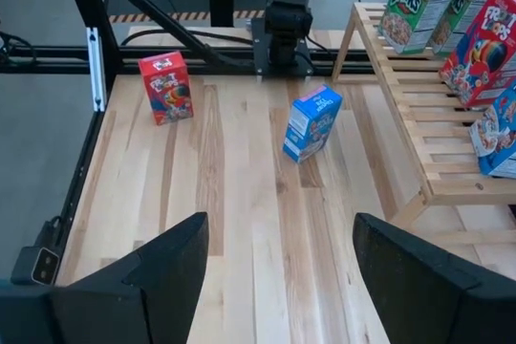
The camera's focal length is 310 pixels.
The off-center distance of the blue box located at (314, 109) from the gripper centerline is 0.08m to the right.
